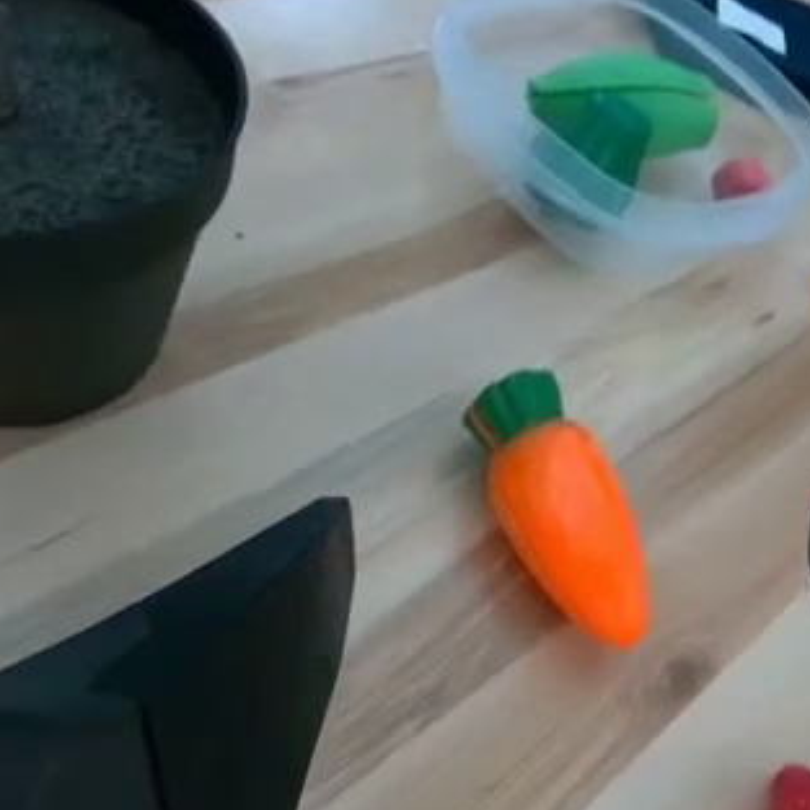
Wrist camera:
Next: overall length of the orange carrot. Give it in inches. 4 inches
Depth of the orange carrot from the viewer in inches? 10 inches
Does the orange carrot have a width larger than 3 inches? Write 1 for yes and 0 for no. 0
